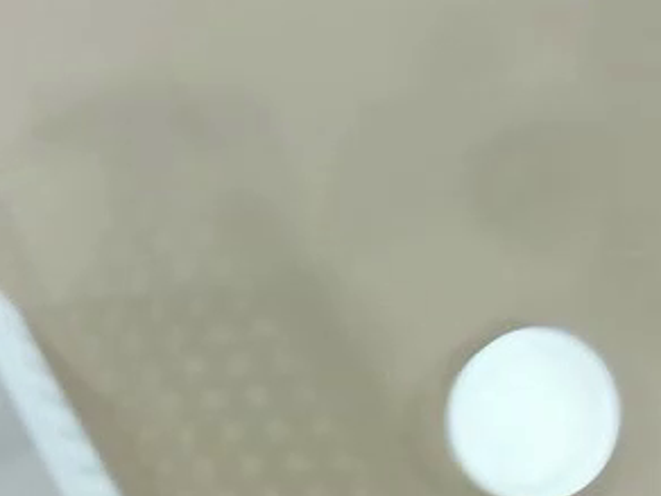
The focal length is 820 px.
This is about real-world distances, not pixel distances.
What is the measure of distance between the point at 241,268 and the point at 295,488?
7.3 centimetres

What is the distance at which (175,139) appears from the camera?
27.7cm

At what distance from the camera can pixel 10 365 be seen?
7.30 inches

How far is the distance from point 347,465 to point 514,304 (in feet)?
0.250

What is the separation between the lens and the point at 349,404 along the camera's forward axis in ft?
0.836

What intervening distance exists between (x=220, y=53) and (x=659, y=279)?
0.173 m

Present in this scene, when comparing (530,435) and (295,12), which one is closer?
(530,435)

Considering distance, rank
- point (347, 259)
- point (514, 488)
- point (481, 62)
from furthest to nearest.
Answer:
point (481, 62)
point (347, 259)
point (514, 488)

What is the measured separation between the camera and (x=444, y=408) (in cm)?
25.5

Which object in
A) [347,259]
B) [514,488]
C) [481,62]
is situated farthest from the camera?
[481,62]

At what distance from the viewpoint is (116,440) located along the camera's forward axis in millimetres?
248

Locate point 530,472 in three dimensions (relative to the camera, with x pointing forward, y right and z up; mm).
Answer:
(244, 64, -68)

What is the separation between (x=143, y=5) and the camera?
292 millimetres

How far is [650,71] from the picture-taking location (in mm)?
294

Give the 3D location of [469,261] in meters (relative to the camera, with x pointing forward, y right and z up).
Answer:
(0.269, 0.046, -0.004)

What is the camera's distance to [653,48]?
297 millimetres

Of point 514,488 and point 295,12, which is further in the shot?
point 295,12

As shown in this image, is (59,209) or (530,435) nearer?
(530,435)

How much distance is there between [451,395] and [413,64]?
0.117 metres

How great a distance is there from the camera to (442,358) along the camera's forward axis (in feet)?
0.853

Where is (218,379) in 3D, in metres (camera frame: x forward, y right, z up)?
(0.255, -0.035, -0.041)

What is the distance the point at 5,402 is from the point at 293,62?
0.153 meters

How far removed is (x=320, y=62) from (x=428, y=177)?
0.057 m
